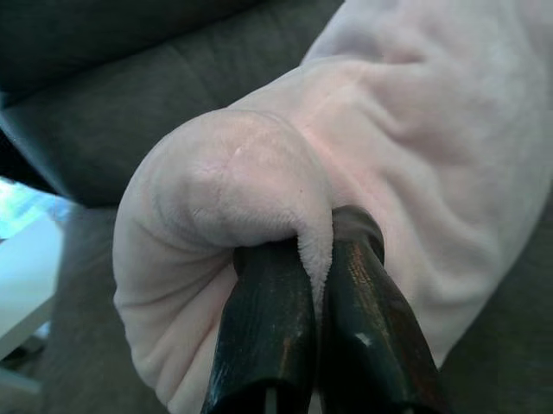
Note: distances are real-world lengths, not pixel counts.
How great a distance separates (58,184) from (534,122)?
58.8 centimetres

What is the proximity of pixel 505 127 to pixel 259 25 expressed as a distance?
0.498 meters

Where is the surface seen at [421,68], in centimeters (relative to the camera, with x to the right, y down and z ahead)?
(5.1, -4.9, 12.4)

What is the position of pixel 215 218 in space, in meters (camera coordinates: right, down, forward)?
(-0.012, 0.003, 0.068)

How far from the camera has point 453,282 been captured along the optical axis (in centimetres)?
12.3

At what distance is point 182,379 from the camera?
0.375 ft

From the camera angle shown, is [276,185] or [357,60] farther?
[357,60]

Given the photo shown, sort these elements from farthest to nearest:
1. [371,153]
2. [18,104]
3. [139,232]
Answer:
[18,104] > [371,153] > [139,232]

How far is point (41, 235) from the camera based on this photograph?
92.4 cm

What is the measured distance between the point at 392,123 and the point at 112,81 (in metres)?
0.488

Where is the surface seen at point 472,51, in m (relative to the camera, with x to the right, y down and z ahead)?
(0.071, -0.057, 0.127)

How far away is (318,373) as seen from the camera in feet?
0.211

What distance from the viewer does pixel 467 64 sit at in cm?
12.5

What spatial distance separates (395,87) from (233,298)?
0.099 metres

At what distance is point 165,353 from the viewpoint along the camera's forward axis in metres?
0.115

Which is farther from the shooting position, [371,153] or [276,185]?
[371,153]

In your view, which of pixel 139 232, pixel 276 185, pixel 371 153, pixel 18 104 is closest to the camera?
pixel 276 185

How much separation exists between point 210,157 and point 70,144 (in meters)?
0.516

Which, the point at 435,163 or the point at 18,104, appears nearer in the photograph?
the point at 435,163

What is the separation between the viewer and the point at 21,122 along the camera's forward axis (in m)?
0.494

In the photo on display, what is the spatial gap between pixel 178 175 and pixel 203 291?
0.050 meters

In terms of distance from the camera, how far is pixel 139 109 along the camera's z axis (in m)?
0.504

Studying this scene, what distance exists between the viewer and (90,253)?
49.9cm
